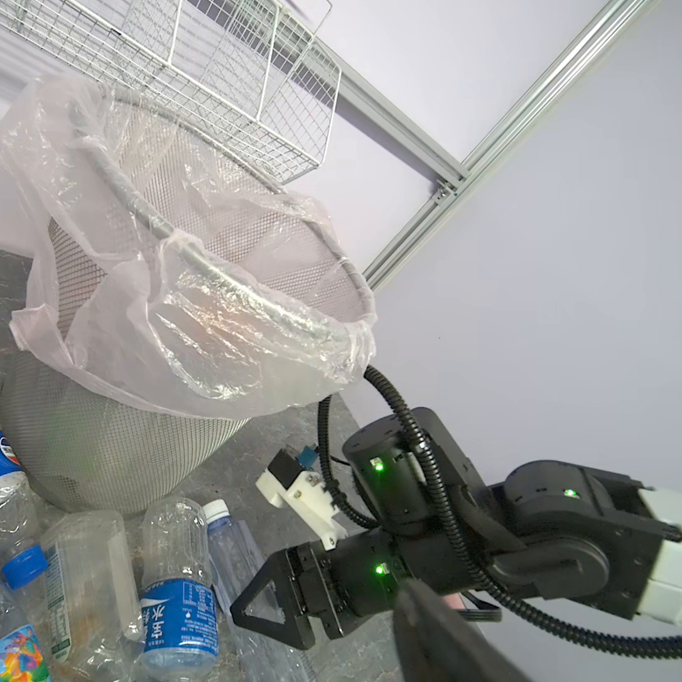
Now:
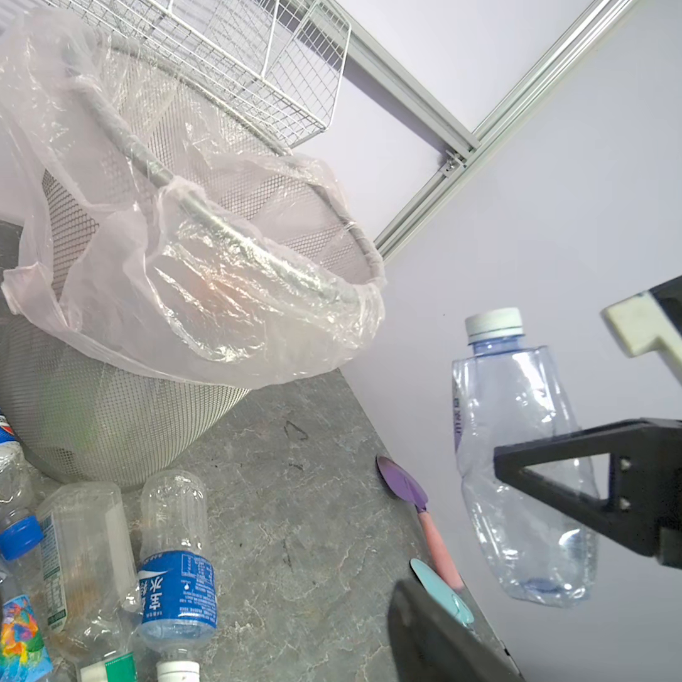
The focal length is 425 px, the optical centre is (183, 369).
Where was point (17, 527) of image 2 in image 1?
[23, 556]
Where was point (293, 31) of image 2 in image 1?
[287, 73]
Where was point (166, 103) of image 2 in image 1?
[166, 147]
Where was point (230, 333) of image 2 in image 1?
[227, 373]
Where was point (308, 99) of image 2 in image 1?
[302, 134]
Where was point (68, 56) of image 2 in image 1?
[76, 118]
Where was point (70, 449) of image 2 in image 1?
[74, 478]
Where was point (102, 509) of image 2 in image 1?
[104, 537]
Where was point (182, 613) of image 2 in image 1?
[183, 642]
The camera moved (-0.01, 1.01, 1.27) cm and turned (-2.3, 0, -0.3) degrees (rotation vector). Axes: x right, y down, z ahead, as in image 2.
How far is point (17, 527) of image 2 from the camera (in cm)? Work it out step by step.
Same point in image 1: (23, 556)
Lens distortion: small, but non-square pixels can throw off triangulation
Depth: about 30.9 cm
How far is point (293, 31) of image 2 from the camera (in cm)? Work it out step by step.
Same point in image 1: (287, 73)
Lens distortion: small, but non-square pixels can throw off triangulation
Depth: about 53.7 cm
